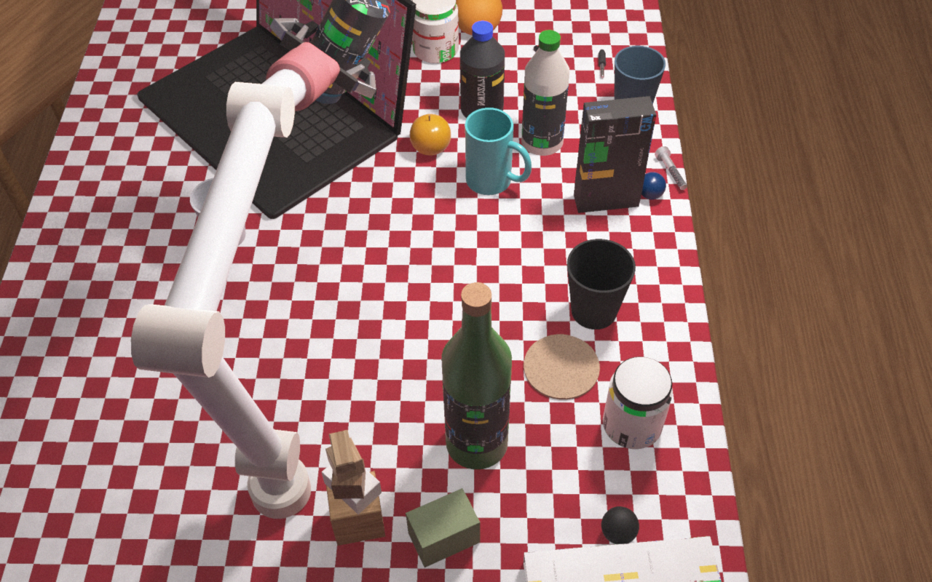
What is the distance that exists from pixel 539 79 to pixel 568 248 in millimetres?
239

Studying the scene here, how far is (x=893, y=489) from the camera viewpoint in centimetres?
185.3

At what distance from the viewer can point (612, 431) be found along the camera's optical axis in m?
1.212

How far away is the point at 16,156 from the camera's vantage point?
2.388 metres

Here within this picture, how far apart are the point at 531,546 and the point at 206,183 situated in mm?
657

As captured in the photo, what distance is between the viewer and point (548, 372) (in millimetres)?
1289

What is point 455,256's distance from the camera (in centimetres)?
140.9

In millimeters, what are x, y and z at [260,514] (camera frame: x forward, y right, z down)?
(1180, -240, 261)

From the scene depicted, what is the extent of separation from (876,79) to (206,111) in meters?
1.729

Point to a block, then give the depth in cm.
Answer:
(342, 452), 102.8 cm

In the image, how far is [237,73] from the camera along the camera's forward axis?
162.3cm

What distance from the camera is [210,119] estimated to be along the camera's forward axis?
1561 mm

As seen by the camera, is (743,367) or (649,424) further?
(743,367)

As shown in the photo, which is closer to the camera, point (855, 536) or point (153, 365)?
point (153, 365)

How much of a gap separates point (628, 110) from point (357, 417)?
527 millimetres

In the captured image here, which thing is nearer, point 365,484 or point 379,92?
point 365,484

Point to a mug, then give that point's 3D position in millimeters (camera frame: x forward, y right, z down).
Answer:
[491, 155], at (1411, 36, -189)

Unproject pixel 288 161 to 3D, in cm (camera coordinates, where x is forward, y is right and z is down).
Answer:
(150.5, -26.4, -19.2)

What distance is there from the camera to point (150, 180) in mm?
1501
